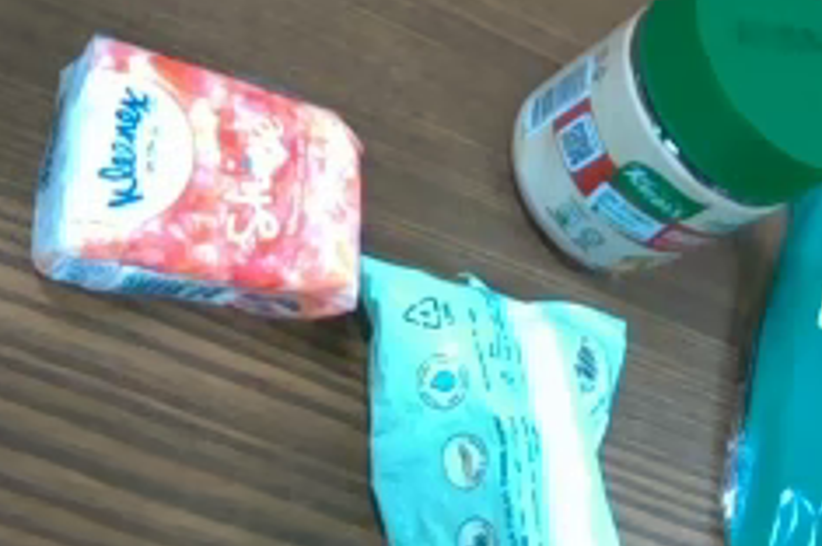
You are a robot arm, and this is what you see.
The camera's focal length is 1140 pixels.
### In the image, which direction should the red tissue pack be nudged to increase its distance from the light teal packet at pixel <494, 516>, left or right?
left

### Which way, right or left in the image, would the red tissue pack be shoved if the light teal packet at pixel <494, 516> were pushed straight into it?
left

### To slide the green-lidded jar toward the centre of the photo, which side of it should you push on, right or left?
right

